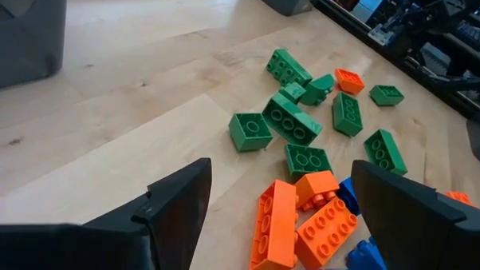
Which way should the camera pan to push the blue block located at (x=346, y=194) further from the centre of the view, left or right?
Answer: left
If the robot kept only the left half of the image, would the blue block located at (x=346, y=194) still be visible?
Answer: no
